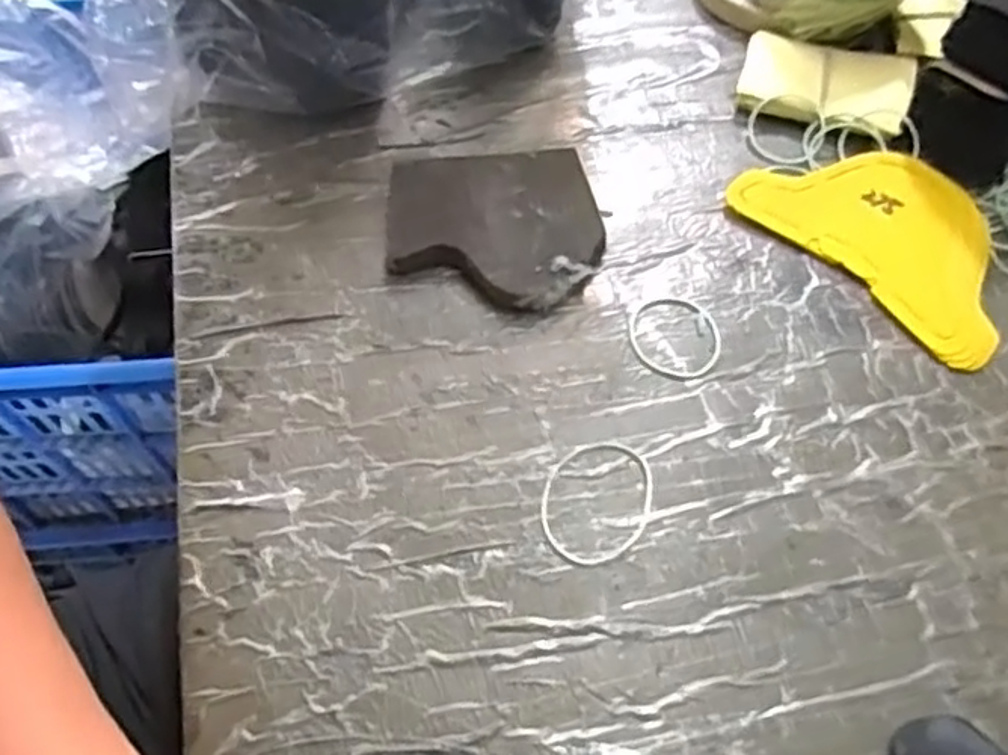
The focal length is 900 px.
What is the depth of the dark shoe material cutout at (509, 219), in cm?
46.1
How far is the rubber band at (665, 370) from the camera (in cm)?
44.4
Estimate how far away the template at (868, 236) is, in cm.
47.5
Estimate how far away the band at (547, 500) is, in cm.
40.1
